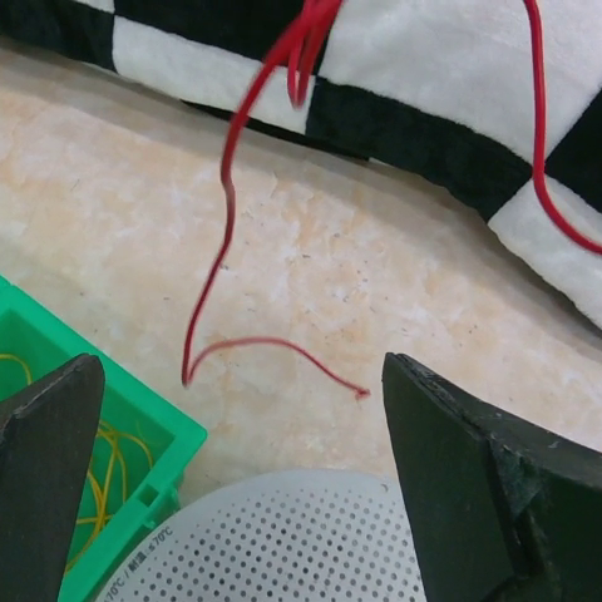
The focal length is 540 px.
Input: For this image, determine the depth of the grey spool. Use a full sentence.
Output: Measured from the camera, the grey spool is 8.6 in away.
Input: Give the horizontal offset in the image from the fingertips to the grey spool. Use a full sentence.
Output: To line the gripper up with the grey spool, it needs to move 0.8 in right.
